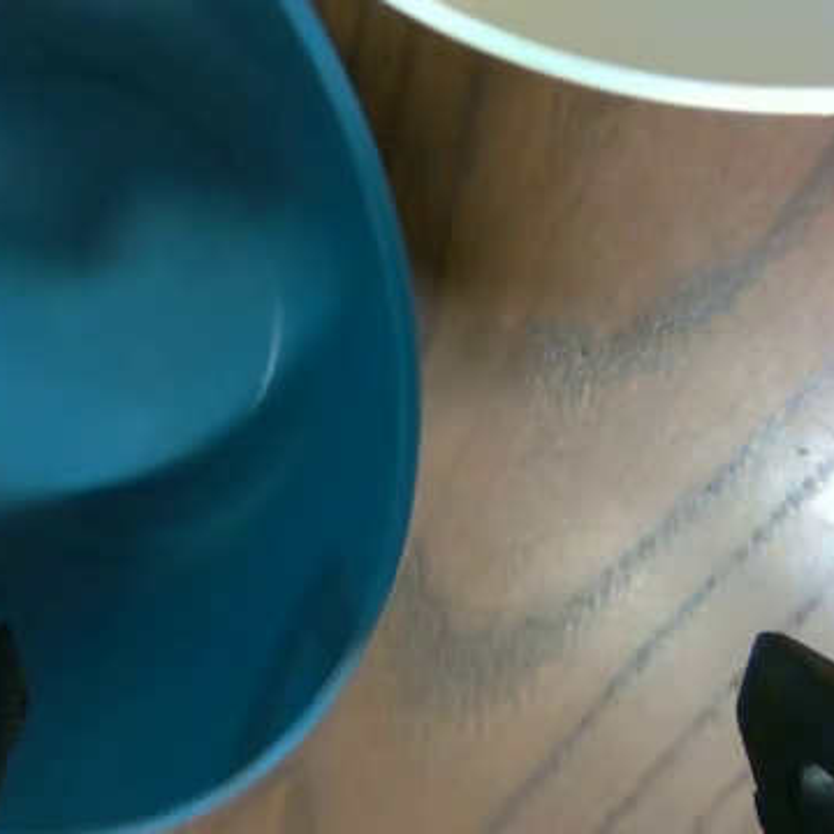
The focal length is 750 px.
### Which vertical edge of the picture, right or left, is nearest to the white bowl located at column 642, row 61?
right

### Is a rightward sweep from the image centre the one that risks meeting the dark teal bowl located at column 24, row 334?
no

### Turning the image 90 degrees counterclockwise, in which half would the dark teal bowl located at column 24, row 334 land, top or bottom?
bottom

